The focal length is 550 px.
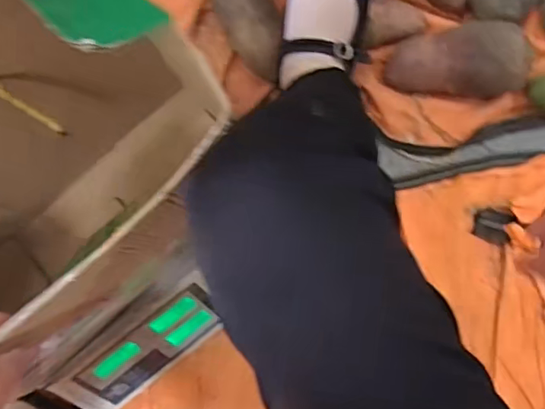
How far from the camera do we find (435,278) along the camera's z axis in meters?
0.678

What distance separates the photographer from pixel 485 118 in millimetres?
687

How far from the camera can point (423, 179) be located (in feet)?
2.254

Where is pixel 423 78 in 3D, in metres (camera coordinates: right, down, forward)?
(0.183, -0.149, 0.662)

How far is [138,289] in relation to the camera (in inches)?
23.66

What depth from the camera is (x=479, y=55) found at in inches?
25.08

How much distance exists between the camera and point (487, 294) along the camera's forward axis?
26.27 inches

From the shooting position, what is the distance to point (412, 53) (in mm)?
659

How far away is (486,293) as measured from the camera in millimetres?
668

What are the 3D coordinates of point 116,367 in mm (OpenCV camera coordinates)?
(-182, 195, 659)

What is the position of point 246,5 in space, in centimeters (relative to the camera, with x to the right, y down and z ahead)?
(-2.9, -23.5, 67.7)

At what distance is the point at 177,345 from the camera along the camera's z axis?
0.673m

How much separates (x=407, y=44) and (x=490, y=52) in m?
0.096
